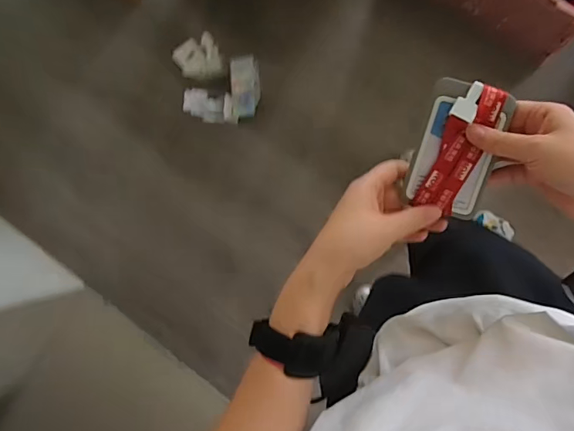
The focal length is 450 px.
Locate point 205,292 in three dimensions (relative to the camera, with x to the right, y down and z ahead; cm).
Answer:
(-25.5, 24.3, 146.0)

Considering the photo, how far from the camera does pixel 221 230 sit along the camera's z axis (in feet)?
4.732

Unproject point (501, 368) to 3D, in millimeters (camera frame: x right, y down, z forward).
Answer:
(153, 109, 315)

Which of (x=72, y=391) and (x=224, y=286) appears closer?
(x=224, y=286)

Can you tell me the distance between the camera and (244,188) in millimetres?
1420

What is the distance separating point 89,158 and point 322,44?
0.823 metres

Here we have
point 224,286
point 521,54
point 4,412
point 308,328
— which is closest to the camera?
point 308,328

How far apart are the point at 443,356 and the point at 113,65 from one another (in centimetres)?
143.4

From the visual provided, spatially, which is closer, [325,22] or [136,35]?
[325,22]

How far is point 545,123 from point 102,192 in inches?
55.10

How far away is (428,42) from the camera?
1.287 metres

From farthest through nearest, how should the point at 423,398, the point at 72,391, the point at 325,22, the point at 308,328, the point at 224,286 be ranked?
the point at 72,391
the point at 224,286
the point at 325,22
the point at 308,328
the point at 423,398

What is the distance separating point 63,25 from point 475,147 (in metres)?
1.537

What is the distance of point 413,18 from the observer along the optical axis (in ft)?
4.182

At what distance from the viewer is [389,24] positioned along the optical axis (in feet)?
4.264

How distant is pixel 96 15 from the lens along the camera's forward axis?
149.2 centimetres

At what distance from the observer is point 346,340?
387 mm

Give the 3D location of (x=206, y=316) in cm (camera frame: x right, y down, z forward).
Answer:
(-25.2, 31.8, 145.6)

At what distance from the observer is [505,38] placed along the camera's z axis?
3.847 ft

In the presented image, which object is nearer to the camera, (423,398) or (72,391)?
(423,398)

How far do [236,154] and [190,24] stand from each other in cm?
40.5

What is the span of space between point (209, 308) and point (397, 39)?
0.998m

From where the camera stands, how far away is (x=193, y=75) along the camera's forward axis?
1327 mm
